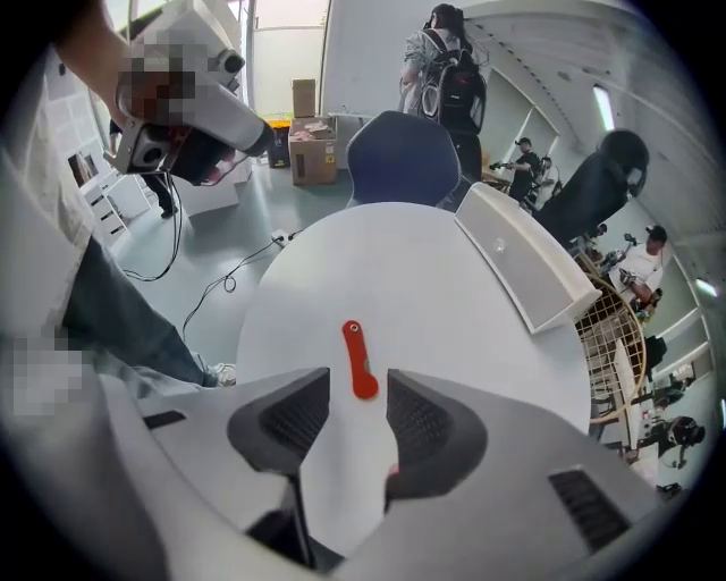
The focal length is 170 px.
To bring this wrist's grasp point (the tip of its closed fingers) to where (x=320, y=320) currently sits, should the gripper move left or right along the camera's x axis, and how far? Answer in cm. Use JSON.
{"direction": "left", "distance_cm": 3.0}

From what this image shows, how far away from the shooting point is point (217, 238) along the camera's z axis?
1.017 m

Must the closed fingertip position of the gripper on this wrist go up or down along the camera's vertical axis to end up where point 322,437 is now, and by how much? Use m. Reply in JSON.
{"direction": "down", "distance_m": 0.047}

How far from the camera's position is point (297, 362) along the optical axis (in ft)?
0.395

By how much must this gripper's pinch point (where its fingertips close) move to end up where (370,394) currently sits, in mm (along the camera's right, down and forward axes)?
(13, 24, 5)

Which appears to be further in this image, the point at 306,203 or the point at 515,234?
the point at 306,203

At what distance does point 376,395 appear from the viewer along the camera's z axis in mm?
114

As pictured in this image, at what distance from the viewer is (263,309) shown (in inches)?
5.61

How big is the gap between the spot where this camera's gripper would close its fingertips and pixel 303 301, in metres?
0.078

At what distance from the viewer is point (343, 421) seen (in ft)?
0.329

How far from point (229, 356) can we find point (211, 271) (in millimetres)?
584

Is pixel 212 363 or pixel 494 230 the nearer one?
pixel 494 230

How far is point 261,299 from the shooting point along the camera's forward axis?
0.148 m

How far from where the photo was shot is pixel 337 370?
12.2 centimetres

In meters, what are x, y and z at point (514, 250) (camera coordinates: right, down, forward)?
(0.199, -0.050, 0.178)

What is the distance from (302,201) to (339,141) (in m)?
1.040

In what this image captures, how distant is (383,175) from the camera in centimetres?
62.8

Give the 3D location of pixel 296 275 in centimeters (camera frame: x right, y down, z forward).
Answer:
(-6.8, -1.4, 17.0)

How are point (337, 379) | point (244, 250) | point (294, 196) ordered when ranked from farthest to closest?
point (294, 196)
point (244, 250)
point (337, 379)

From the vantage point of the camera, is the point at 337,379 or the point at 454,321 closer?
the point at 337,379

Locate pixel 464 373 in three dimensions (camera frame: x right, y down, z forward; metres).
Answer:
(0.090, 0.076, 0.129)

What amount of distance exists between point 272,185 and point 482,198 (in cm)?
204.5

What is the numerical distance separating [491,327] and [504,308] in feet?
0.148

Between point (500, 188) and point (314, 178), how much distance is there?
323.0cm

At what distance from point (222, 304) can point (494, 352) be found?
1.062m

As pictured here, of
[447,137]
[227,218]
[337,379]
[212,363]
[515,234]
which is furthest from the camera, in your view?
[227,218]

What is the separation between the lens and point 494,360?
5.44 inches
